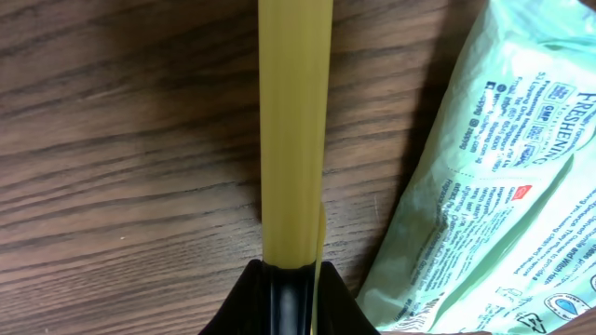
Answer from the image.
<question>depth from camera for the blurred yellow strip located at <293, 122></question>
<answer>roughly 6.1 cm</answer>
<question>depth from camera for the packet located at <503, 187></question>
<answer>roughly 10.0 cm</answer>
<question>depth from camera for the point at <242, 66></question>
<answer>roughly 8.4 cm</answer>
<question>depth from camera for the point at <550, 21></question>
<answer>roughly 8.1 cm</answer>
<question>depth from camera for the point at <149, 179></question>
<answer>roughly 9.6 cm</answer>
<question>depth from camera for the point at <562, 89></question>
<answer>roughly 8.7 cm</answer>
